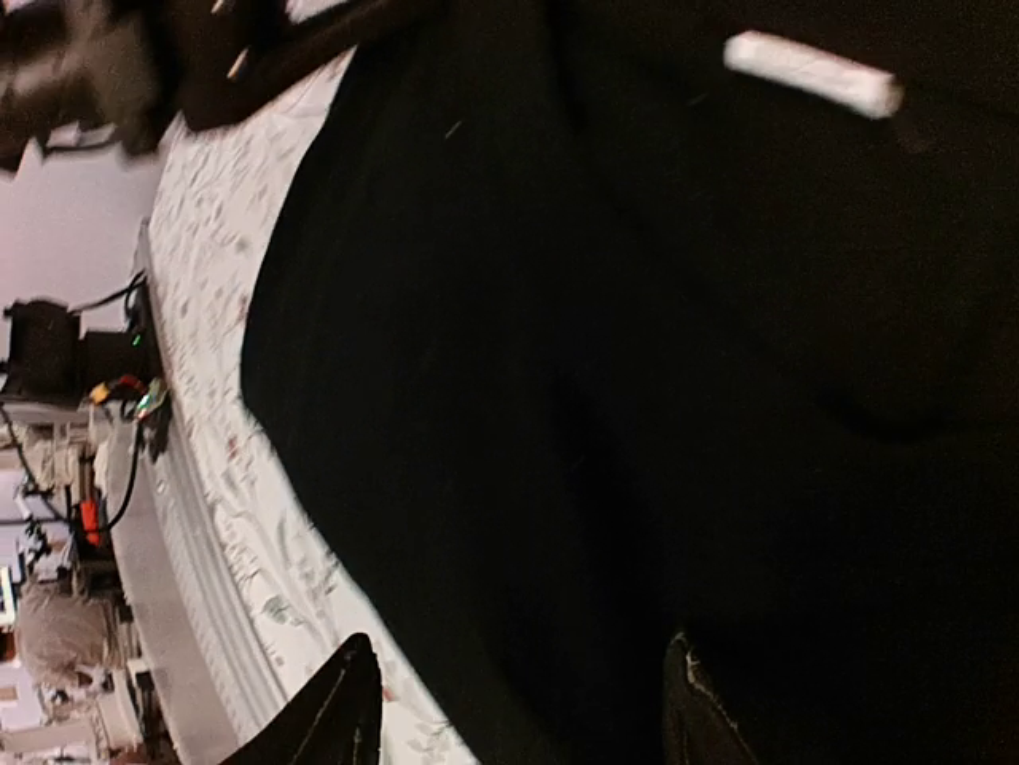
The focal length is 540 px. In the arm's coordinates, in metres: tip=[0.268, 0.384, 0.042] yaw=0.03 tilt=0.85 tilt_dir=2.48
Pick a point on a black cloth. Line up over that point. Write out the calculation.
Black cloth: at (631, 346)
Where the gripper would land: (578, 627)
Error right in the picture ≈ 0.012 m
Error up in the picture ≈ 0.059 m
Picture right, in the arm's axes = (cos(yaw), sin(yaw)) = (cos(0.03), sin(0.03)) = (1.000, 0.030)
Picture up, in the arm's axes = (-sin(yaw), cos(yaw)) = (-0.030, 1.000)
Move = error right × picture right + error up × picture up = 0.012 × (1.000, 0.030) + 0.059 × (-0.030, 1.000) = (0.010, 0.059) m
Goal = tip + move = (0.268, 0.384) + (0.010, 0.059) = (0.278, 0.443) m
Distance to move = √(0.010² + 0.059²) = 0.060 m
Already lined up (within 0.02 m)? 0.060 ≥ 0.02, so no
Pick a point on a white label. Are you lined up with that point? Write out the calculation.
White label: at (865, 88)
Where the gripper would land: (578, 627)
Error right in the picture ≈ 0.065 m
Error up in the picture ≈ 0.102 m
Picture right, in the arm's axes = (cos(yaw), sin(yaw)) = (cos(0.03), sin(0.03)) = (1.000, 0.030)
Picture up, in the arm's axes = (-sin(yaw), cos(yaw)) = (-0.030, 1.000)
Move = error right × picture right + error up × picture up = 0.065 × (1.000, 0.030) + 0.102 × (-0.030, 1.000) = (0.062, 0.104) m
Goal = tip + move = (0.268, 0.384) + (0.062, 0.104) = (0.330, 0.488) m
Distance to move = √(0.062² + 0.104²) = 0.121 m
Lined up (within 0.02 m)? 0.121 ≥ 0.02, so no
